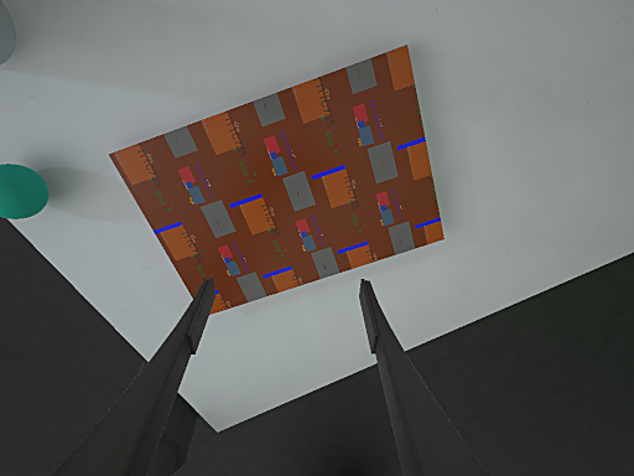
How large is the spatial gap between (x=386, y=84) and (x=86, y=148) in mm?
222

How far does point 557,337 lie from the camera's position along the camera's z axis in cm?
149.8

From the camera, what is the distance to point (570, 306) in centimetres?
143.2

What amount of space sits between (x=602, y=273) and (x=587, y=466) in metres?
1.313

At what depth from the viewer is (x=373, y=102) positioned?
0.234 metres

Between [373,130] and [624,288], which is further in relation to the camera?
[624,288]

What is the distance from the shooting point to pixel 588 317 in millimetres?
1464

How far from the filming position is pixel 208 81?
0.237 meters

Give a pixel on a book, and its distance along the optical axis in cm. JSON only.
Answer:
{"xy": [291, 184], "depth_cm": 25.4}

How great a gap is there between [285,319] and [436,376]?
1.460 meters

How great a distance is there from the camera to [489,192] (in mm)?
284

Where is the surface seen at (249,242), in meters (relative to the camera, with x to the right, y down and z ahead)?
(-0.054, 0.003, 0.271)

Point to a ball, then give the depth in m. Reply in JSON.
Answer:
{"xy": [21, 192], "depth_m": 0.228}

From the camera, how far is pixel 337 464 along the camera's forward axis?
68.92 inches

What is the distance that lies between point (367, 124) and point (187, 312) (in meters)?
0.173

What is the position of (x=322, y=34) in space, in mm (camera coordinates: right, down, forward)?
(4, -139, 230)

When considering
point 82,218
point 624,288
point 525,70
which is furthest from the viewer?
point 624,288

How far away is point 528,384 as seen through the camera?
5.271ft

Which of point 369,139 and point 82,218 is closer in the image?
point 369,139
